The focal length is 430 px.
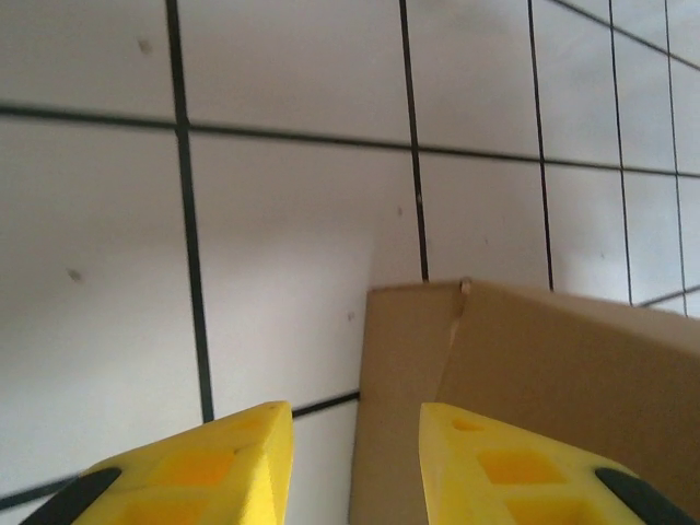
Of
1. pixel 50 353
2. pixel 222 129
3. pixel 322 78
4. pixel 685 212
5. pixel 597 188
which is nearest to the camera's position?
pixel 50 353

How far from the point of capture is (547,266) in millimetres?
248

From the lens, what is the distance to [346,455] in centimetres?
16.8

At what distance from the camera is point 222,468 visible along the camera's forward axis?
0.237ft

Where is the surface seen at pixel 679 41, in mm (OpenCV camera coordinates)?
(287, -193, 371)

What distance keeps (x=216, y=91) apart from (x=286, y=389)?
105mm

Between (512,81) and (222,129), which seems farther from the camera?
(512,81)

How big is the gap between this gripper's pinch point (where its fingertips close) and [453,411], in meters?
0.022

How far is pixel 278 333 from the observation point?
153 mm

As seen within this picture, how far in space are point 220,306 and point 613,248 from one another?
0.271 metres

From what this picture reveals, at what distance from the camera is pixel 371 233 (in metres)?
0.178

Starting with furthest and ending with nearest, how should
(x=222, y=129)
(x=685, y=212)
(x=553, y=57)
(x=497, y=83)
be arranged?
(x=685, y=212) > (x=553, y=57) > (x=497, y=83) > (x=222, y=129)

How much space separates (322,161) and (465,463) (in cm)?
12.5

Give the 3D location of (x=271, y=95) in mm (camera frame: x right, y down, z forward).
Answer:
(-27, -60, 154)

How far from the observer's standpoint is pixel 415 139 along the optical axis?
192mm

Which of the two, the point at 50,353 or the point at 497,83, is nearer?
the point at 50,353

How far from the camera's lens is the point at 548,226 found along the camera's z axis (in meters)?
0.250

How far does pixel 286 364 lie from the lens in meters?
0.155

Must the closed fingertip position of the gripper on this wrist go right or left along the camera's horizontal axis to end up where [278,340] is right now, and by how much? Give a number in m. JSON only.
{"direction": "left", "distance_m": 0.026}

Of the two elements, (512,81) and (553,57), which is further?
(553,57)

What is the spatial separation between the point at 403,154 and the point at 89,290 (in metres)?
0.130

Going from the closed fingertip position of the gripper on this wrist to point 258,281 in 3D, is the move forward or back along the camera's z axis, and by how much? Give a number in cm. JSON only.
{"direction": "forward", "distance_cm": 5.6}

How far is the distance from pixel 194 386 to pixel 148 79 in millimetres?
96

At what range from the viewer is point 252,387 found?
0.483 ft

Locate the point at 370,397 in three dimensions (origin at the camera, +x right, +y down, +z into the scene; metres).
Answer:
(0.009, 0.051, 0.166)

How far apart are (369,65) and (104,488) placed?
0.171m

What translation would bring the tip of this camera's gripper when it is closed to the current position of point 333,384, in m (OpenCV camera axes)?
(-0.007, 0.011, 0.072)
